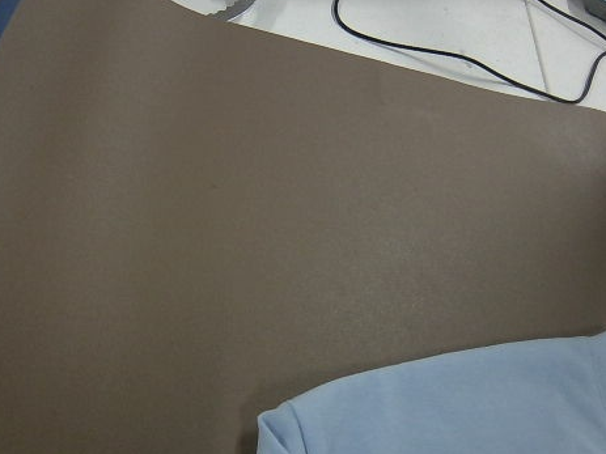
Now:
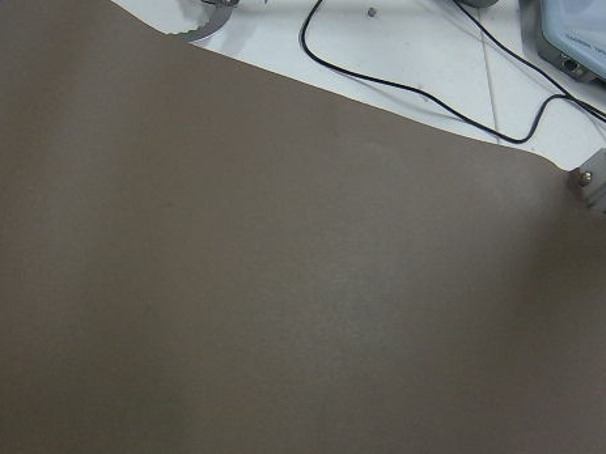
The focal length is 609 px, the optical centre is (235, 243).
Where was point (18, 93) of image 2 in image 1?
[52, 82]
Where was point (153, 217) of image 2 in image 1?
[199, 200]
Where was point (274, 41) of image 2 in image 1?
[306, 15]
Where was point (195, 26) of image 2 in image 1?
[224, 7]
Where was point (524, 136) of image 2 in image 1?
[577, 96]
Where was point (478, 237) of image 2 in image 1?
[544, 201]
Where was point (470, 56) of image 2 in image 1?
[513, 17]
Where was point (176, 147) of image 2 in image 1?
[216, 126]
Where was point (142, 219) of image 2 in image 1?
[187, 202]
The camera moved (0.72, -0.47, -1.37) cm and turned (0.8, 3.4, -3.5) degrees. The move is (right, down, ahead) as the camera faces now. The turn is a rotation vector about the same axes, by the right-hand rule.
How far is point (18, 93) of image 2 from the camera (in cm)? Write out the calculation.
In image 1: (52, 82)
Lens distortion: small
With the camera's turn undone = (52, 82) rotated by (-0.8, -3.4, 3.5) degrees = (23, 76)
Disparity in y = 76 − 93 = -17 px
Pixels from centre = 76 − 243 = -167 px
Depth = (focal length × move down − pixels from centre × move ahead) ÷ disparity = (609 × (-0.47) − (-167) × (-1.37)) ÷ (-17) = (-286.23 − 228.79) ÷ (-17) = -515.02 ÷ (-17) = 30.3 cm
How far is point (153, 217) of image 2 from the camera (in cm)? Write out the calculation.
In image 1: (199, 200)
Lens distortion: small
With the camera's turn undone = (199, 200) rotated by (-0.8, -3.4, 3.5) degrees = (165, 205)
Disparity in x = 165 − 153 = 12 px
Pixels from centre = 165 − 235 = -70 px
Depth = (focal length × move right − pixels from centre × move ahead) ÷ disparity = (609 × 0.72 − (-70) × (-1.37)) ÷ 12 = (438.48 − 95.9) ÷ 12 = 342.58 ÷ 12 = 28.5 cm
